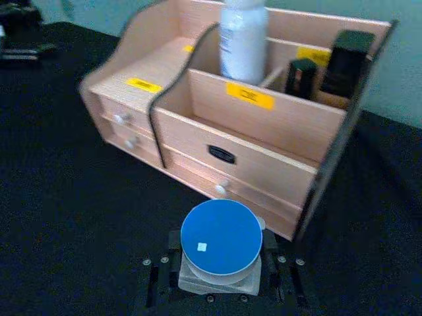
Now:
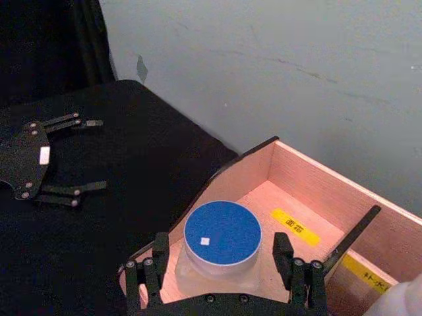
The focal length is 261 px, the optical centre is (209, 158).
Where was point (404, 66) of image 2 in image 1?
out of view
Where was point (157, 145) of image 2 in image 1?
[97, 59]
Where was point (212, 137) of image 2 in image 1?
hidden
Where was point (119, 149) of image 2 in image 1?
[63, 66]
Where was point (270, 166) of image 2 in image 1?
[179, 23]
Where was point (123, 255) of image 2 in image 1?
[85, 120]
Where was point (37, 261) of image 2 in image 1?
[15, 137]
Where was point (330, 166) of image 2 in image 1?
hidden
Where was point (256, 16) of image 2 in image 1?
out of view
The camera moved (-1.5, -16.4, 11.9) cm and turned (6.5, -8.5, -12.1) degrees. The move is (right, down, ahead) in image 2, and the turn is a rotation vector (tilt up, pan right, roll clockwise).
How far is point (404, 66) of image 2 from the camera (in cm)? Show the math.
Match in image 1: out of view, so can't triangulate
Depth ≈ 22.2 cm
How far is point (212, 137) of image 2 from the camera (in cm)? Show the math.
Match in image 1: hidden, so can't triangulate
Depth ≈ 50.9 cm
